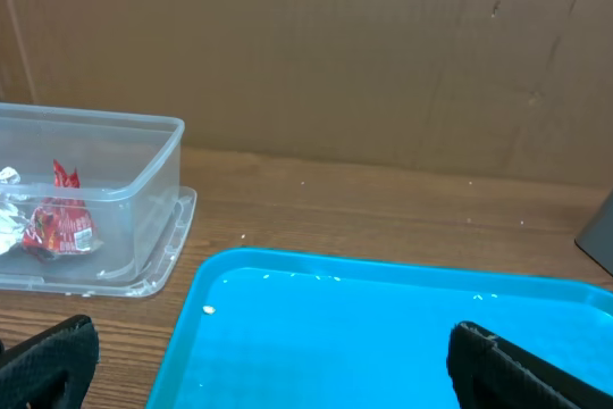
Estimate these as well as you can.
<question>Compute the distance along the gripper's forward axis from the finger tips to the red wrapper.</question>
<answer>184 mm.</answer>
<question>Is the red wrapper to your left, gripper-wise?</question>
<answer>Yes.</answer>
